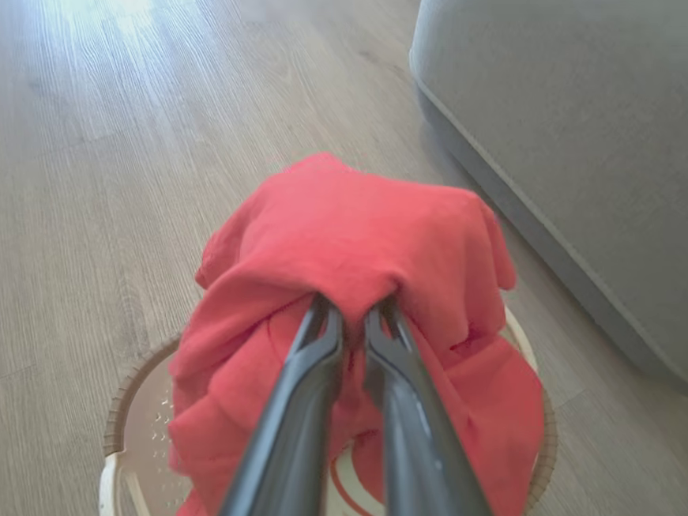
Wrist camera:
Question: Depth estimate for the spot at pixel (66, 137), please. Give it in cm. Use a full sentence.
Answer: The depth of the spot at pixel (66, 137) is 58.2cm.

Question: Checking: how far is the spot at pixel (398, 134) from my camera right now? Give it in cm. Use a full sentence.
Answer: In this image, the depth of the spot at pixel (398, 134) is roughly 60.8cm.

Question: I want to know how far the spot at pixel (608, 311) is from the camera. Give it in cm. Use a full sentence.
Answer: The z-distance from the camera to the spot at pixel (608, 311) is 37.6cm.

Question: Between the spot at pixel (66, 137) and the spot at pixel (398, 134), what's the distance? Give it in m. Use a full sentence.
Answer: Going straight from the spot at pixel (66, 137) to the spot at pixel (398, 134) covers 0.500m.

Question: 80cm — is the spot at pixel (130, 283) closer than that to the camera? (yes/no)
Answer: Yes.

